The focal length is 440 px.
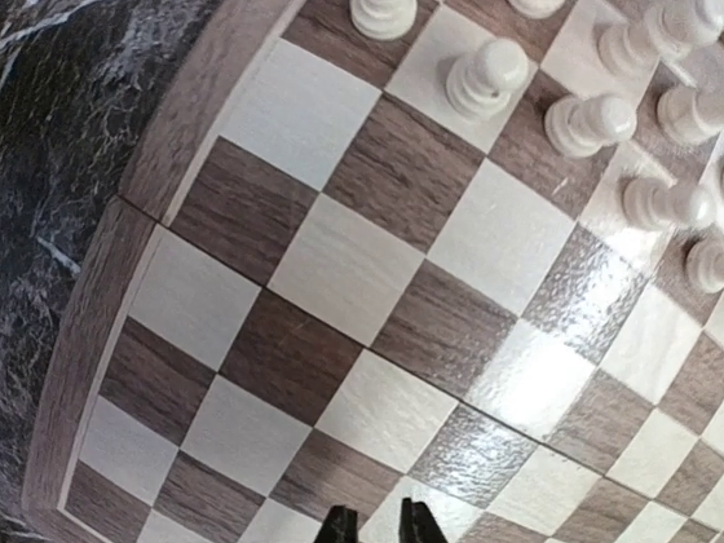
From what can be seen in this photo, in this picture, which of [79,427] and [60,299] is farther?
[60,299]

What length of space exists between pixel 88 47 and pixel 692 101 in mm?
193

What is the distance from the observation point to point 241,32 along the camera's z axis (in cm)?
10.2

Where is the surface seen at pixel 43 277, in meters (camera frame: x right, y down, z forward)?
(-0.122, 0.001, 0.140)

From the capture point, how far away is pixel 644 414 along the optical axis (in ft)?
0.386

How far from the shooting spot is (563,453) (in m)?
0.119

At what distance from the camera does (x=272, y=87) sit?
0.343ft

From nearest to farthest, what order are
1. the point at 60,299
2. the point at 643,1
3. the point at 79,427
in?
the point at 643,1
the point at 79,427
the point at 60,299

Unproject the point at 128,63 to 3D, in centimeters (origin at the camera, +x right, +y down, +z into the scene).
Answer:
(-8.0, -7.2, 12.7)

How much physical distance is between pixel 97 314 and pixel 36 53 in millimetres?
110

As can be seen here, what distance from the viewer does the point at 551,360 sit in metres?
0.115

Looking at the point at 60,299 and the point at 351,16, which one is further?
the point at 60,299

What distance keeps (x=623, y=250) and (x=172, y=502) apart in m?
0.159

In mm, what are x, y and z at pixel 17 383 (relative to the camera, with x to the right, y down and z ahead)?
(-149, 47, 147)

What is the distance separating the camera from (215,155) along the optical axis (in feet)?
0.352

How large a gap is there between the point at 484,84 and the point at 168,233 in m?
0.085

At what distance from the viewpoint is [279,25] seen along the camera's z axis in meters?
0.102

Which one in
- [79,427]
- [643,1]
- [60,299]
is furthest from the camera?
[60,299]

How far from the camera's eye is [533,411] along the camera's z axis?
0.117m

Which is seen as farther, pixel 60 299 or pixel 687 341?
pixel 60 299

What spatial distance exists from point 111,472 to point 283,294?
88 mm

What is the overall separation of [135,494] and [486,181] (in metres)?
0.145

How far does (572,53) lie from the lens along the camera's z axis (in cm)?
10.2
